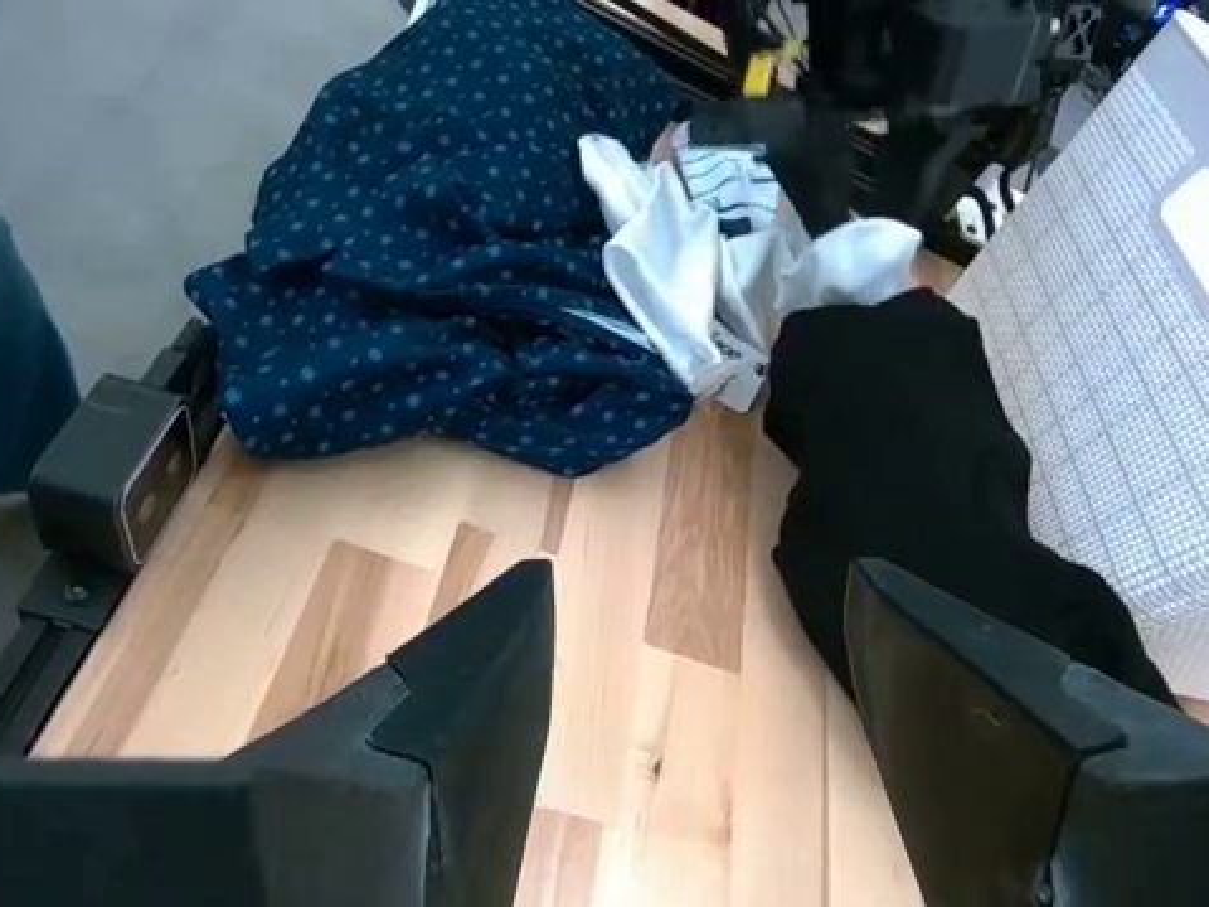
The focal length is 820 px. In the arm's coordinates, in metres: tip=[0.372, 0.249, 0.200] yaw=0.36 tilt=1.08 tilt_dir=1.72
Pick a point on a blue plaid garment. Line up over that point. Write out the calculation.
Blue plaid garment: pixel (401, 290)
Going straight down, the gripper lands at: (421, 901)
Gap right in the image ≈ -0.051 m
Gap up in the image ≈ 0.197 m
Image right, in the arm's axes = (cos(yaw), sin(yaw)) = (cos(0.36), sin(0.36)) = (0.936, 0.352)
Image up, in the arm's axes = (-sin(yaw), cos(yaw)) = (-0.352, 0.936)
Move = gap right × image right + gap up × image up = -0.051 × (0.936, 0.352) + 0.197 × (-0.352, 0.936) = (-0.117, 0.166) m
Goal = tip + move = (0.372, 0.249) + (-0.117, 0.166) = (0.255, 0.415) m
Distance to move = √((-0.117)² + 0.166²) = 0.203 m
Lined up before the move (within 0.02 m)? 0.203 ≥ 0.02, so no
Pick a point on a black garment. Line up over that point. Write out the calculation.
Black garment: pixel (885, 416)
Going straight down, the gripper lands at: (421, 901)
Gap right in the image ≈ 0.167 m
Gap up in the image ≈ 0.197 m
Image right, in the arm's axes = (cos(yaw), sin(yaw)) = (cos(0.36), sin(0.36)) = (0.936, 0.352)
Image up, in the arm's axes = (-sin(yaw), cos(yaw)) = (-0.352, 0.936)
Move = gap right × image right + gap up × image up = 0.167 × (0.936, 0.352) + 0.197 × (-0.352, 0.936) = (0.087, 0.243) m
Goal = tip + move = (0.372, 0.249) + (0.087, 0.243) = (0.459, 0.492) m
Distance to move = √(0.087² + 0.243²) = 0.258 m
Lined up before the move (within 0.02 m)? 0.258 ≥ 0.02, so no
